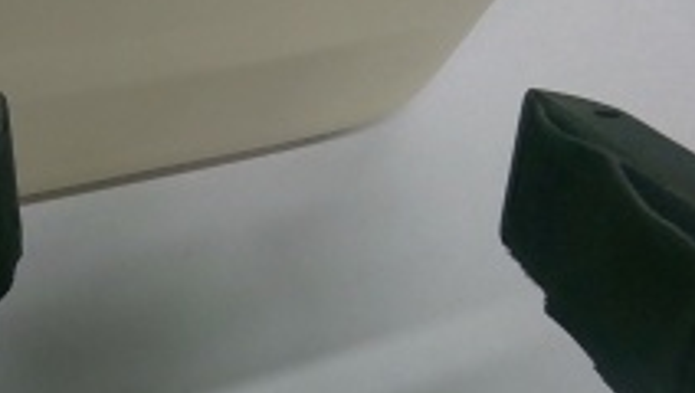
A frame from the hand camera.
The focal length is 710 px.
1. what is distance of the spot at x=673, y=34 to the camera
0.265 m
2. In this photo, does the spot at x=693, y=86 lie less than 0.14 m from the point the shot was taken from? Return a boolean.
false
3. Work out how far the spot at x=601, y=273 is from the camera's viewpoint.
0.095 m
